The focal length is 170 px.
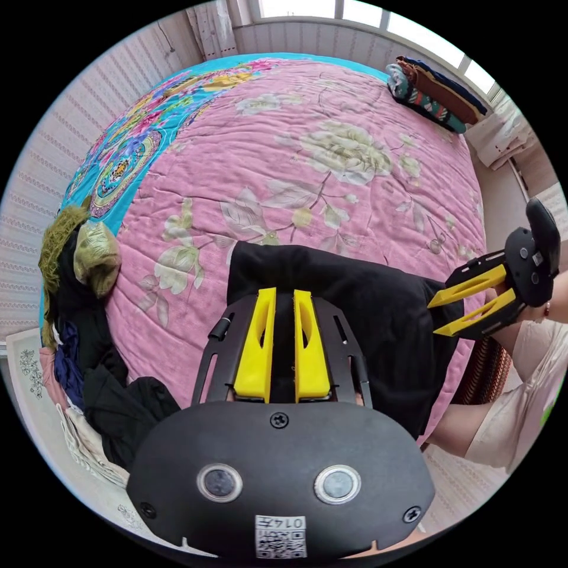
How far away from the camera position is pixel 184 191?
25.1cm

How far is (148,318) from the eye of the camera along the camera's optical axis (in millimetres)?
237

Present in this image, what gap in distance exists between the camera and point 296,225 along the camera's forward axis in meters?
0.249

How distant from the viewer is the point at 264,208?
251mm

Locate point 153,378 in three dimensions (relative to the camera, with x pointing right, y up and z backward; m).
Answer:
(-0.233, -0.158, -0.210)

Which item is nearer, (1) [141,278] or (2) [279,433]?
(2) [279,433]

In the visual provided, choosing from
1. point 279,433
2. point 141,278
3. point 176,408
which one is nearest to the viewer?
point 279,433

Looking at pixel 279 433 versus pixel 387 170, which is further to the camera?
pixel 387 170

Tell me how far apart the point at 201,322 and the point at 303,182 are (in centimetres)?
28.7

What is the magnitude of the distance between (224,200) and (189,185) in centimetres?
9.7

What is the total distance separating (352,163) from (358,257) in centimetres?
19.8

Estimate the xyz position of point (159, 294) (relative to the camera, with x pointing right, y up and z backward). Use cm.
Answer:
(-21.7, -0.9, -23.7)

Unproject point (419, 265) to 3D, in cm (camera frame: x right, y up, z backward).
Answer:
(23.0, 4.0, -23.0)

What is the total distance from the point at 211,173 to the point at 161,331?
0.300 metres

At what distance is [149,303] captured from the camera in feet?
0.782

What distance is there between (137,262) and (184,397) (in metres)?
0.270

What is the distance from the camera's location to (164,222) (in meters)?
0.248

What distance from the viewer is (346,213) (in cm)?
25.1

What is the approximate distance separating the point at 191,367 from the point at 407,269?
0.391 meters

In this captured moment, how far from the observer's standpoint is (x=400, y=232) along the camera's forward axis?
0.240 m

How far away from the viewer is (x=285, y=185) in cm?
25.4

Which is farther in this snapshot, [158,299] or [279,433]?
[158,299]

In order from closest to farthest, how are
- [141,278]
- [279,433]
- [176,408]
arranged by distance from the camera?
[279,433], [176,408], [141,278]
